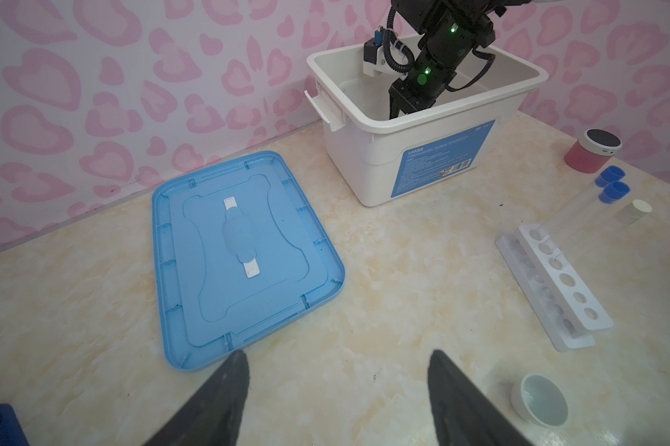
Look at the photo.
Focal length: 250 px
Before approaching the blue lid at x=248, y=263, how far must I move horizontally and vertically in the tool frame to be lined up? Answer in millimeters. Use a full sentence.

In gripper coordinates, pointing the fingers straight at the blue lid at x=248, y=263 calls for a shift of 128 mm to the left and 139 mm down.

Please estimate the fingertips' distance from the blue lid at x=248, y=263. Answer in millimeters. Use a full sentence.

The gap from the gripper tips to the blue lid at x=248, y=263 is around 318 mm.

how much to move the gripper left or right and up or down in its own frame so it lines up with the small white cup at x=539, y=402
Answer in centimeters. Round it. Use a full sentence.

To line the gripper up with the small white cup at x=539, y=402 in its own frame, it should move 22 cm to the right and 20 cm down.

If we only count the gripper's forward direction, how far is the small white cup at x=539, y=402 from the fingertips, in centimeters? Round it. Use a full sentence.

The fingertips would come level with the small white cup at x=539, y=402 after a forward move of 9 cm.

